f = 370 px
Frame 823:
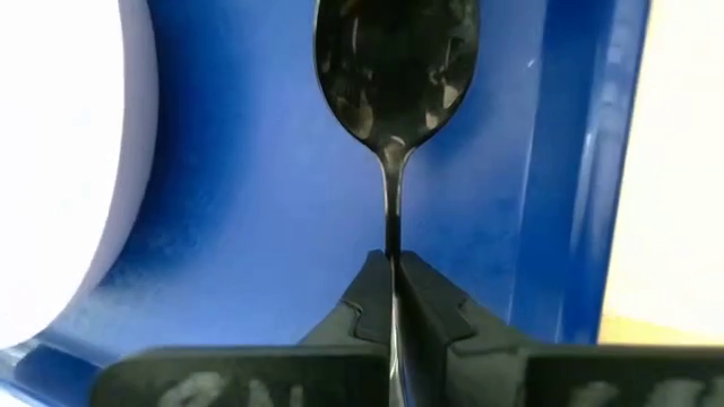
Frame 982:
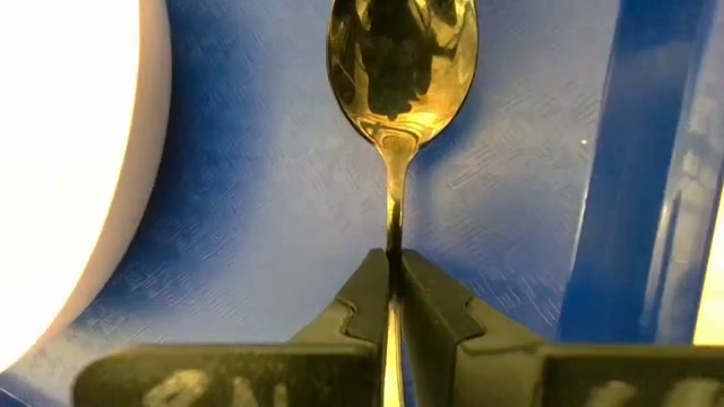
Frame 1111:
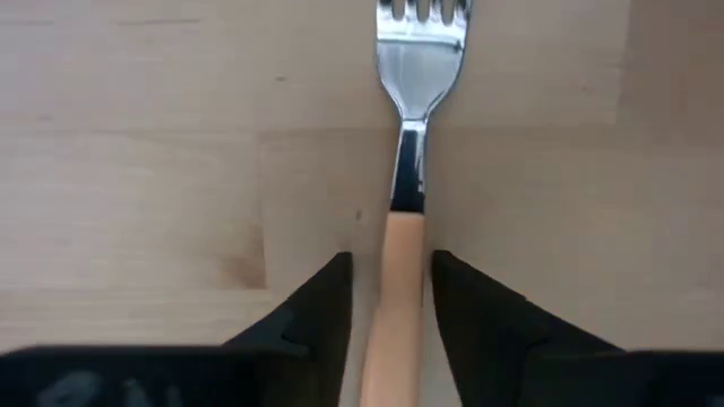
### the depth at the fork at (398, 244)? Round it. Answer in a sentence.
From the lens, the fork at (398, 244) is about 10 cm away.

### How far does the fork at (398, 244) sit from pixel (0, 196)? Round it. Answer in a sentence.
Pixel (0, 196) and the fork at (398, 244) are 12 cm apart.

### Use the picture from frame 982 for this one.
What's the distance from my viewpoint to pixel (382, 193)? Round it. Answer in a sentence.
Relative to the camera, pixel (382, 193) sits at a depth of 12 cm.

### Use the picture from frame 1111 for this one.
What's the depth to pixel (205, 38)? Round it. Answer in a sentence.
From the lens, pixel (205, 38) is about 10 cm away.

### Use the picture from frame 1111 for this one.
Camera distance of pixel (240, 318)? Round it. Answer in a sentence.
The camera is separated from pixel (240, 318) by 12 cm.

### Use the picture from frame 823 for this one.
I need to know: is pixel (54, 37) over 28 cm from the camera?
nope

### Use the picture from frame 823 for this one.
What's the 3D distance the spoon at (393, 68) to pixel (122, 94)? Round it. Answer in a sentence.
Between the spoon at (393, 68) and pixel (122, 94), the distance is 10 cm.

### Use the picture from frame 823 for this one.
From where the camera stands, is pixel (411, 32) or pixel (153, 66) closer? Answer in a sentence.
Measured from the camera, the closer of pixel (411, 32) and pixel (153, 66) is pixel (411, 32).

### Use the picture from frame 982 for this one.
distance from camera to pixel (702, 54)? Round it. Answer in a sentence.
The photo places pixel (702, 54) at a depth of 9 cm.

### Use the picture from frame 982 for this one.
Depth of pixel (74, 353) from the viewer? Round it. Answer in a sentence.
The distance from the camera to pixel (74, 353) is 17 cm.

